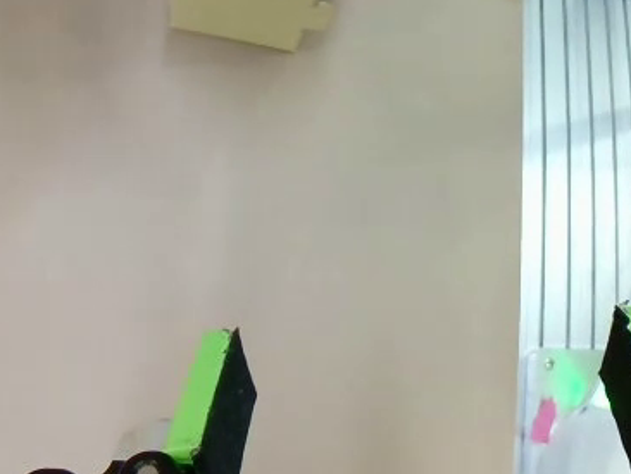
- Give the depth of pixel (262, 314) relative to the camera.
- Roughly 36.6 cm.
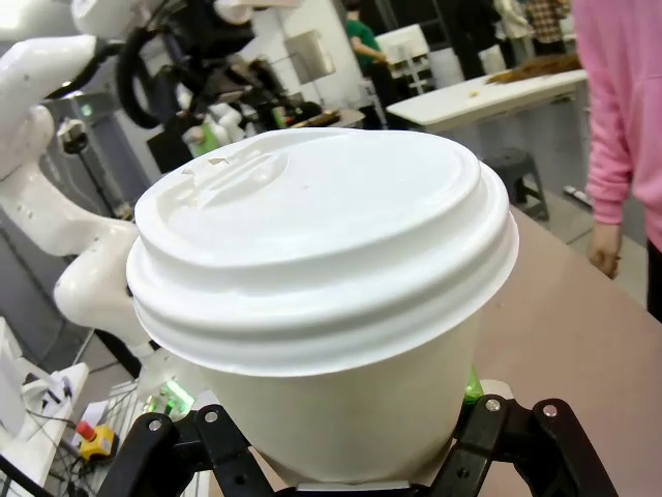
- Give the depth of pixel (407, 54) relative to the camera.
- Roughly 435.6 cm.
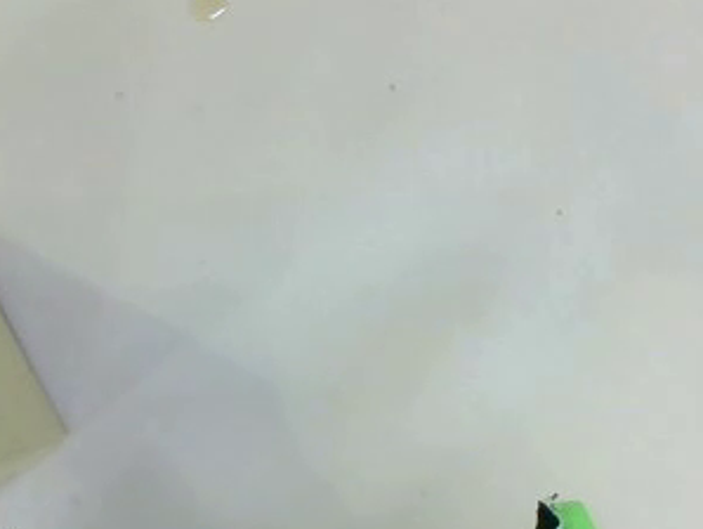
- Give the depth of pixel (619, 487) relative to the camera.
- Roughly 23.3 cm.
